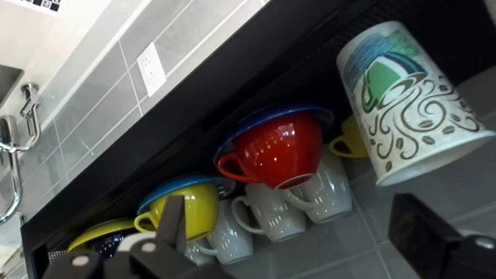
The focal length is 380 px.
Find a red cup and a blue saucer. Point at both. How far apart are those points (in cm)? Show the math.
Red cup: at (275, 155), depth ≈ 37.4 cm
Blue saucer: at (225, 188), depth ≈ 51.7 cm
Gap across the image ≈ 6.3 cm
Depth gap = 51.7 - 37.4 = 14.3 cm
Distance = √(gap across the image² + depth gap²) = √(6.3² + 14.3²) = 15.6 cm
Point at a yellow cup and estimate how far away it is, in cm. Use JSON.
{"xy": [201, 196], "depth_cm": 46.7}
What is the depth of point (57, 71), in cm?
115.2
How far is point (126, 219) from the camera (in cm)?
52.1
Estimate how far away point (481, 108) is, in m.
0.499
